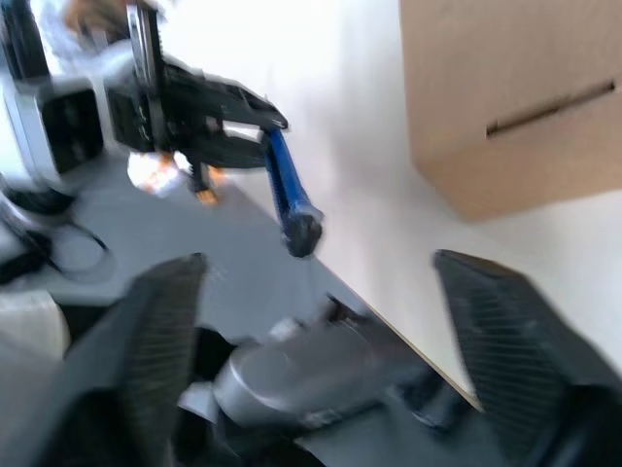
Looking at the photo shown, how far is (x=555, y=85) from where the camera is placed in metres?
0.115

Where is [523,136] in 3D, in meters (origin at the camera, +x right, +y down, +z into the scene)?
(0.072, -0.030, 0.127)

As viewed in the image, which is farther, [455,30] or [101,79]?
[101,79]

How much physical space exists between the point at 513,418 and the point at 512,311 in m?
0.019

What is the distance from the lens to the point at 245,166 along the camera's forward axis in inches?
7.97

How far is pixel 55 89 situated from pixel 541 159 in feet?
0.675

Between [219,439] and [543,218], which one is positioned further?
[219,439]

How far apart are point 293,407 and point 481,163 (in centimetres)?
34.0

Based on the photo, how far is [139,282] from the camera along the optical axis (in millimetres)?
75

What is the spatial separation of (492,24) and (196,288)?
13.5 cm

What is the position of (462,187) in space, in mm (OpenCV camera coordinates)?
(63, -17, 156)

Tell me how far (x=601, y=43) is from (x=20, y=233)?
0.394m

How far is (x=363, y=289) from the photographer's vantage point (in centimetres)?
20.7

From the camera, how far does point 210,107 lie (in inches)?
7.82

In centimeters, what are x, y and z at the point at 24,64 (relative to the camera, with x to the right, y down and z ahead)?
(-12.4, -7.2, 17.0)

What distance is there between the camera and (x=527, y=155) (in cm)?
13.5

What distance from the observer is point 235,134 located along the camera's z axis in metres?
0.209

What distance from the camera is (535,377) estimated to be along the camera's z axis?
0.062m

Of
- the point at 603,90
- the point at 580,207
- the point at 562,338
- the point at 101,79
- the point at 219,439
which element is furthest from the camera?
the point at 219,439

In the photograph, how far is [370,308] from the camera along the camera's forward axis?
0.658 ft

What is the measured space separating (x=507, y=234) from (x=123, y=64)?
0.214 m

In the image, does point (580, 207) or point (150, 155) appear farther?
point (150, 155)

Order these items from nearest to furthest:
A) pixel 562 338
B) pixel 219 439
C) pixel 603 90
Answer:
1. pixel 562 338
2. pixel 603 90
3. pixel 219 439
